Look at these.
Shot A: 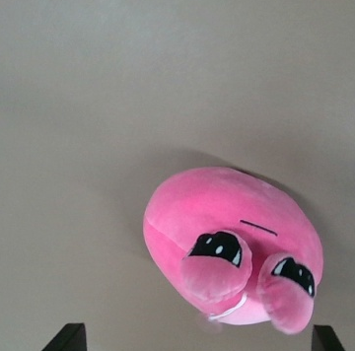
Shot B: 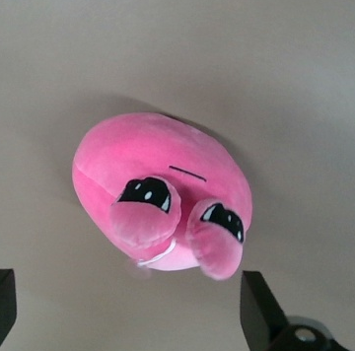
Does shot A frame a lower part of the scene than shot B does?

no

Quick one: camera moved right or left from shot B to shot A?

left

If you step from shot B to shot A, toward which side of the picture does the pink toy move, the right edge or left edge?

right edge

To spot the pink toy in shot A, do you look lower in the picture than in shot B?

yes

